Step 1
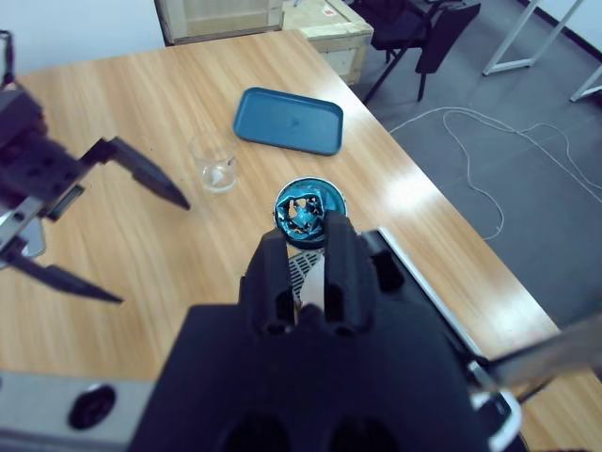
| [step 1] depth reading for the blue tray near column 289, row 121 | 63.5 centimeters |
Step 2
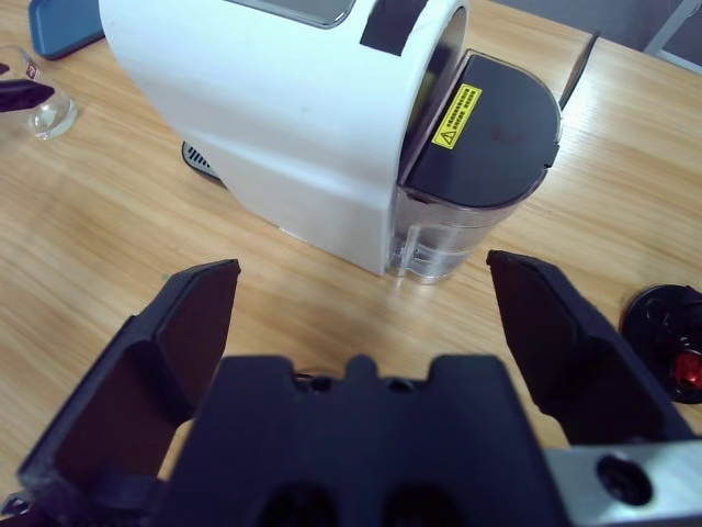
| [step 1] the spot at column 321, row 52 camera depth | 122.1 centimeters |
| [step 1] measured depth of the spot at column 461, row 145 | 191.0 centimeters |
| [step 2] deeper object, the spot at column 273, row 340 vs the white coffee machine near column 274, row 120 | the spot at column 273, row 340 |
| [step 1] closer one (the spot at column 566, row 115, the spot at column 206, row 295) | the spot at column 206, row 295 |
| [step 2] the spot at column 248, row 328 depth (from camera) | 32.5 centimeters |
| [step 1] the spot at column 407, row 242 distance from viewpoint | 53.5 centimeters |
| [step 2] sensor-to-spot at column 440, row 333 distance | 31.6 centimeters |
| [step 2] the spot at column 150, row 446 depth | 7.7 centimeters |
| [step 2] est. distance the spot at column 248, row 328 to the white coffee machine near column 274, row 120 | 21.0 centimeters |
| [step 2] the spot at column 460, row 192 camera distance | 17.1 centimeters |
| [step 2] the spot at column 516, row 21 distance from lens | 42.5 centimeters |
